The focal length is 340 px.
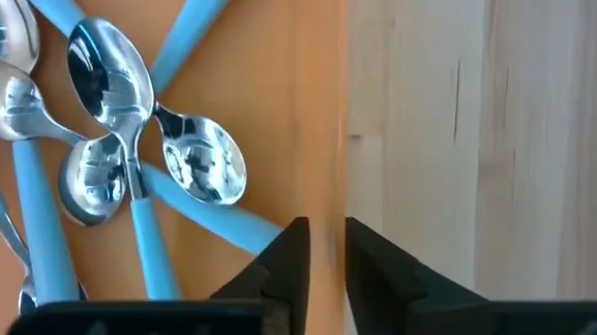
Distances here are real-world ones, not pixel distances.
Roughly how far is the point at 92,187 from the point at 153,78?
53 millimetres

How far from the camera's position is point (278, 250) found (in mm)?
79

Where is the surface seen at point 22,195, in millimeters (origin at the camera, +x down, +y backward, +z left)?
(12, -136, 115)

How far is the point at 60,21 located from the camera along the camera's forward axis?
131mm

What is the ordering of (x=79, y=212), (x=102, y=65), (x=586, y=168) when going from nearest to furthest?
(x=102, y=65) → (x=79, y=212) → (x=586, y=168)

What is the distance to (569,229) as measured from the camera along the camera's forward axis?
0.164 m

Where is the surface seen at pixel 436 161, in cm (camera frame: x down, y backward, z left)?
(-0.3, -15.7, -6.4)

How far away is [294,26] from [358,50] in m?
0.030

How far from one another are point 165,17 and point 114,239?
0.330 ft

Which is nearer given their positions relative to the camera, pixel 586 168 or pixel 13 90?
pixel 13 90

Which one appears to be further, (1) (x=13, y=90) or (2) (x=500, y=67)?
(2) (x=500, y=67)

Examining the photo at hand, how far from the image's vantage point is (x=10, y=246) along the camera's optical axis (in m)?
0.144

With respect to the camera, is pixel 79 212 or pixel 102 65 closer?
pixel 102 65

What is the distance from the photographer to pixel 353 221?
0.101 m

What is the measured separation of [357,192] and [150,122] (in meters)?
0.097

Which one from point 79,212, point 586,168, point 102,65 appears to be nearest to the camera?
point 102,65

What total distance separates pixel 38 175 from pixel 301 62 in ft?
0.396

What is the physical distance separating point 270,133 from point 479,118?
9.7 centimetres

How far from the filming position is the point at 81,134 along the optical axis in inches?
5.64

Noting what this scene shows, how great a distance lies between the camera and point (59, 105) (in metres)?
0.142

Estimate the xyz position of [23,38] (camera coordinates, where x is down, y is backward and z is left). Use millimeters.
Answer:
(-51, -132, 110)

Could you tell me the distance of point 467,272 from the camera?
16.3 centimetres

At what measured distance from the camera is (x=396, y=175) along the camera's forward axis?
0.513 feet
